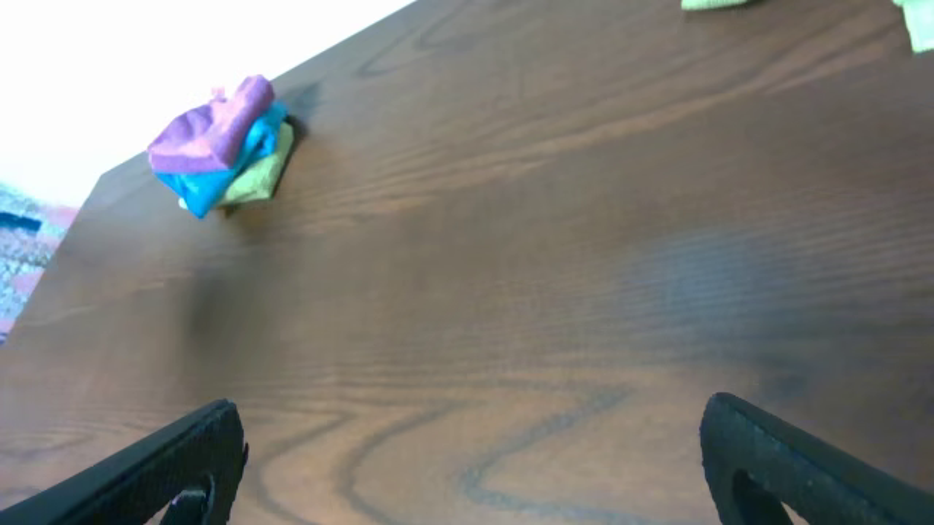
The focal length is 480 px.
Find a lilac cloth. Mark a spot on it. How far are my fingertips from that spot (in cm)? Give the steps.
Where the fingertips would meet: at (461, 434), depth ≈ 9.5 cm
Lilac cloth: at (196, 148), depth ≈ 52.5 cm
Forward = object depth - fingertip depth = 52.5 - 9.5 = 43.0 cm
Right of the fingertips ≈ -29.7 cm
Down from the fingertips ≈ -16.0 cm
Straight-line distance = sqrt(forward^2 + right^2 + down^2) = sqrt(43.0^2 + (-29.7)^2 + (-16.0)^2) = 54.7 cm
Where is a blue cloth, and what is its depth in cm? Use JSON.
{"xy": [199, 188], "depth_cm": 54.1}
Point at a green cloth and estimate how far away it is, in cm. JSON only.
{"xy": [251, 187], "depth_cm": 54.2}
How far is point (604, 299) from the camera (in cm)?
28.8
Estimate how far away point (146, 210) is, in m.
0.735
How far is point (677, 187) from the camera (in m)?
0.298
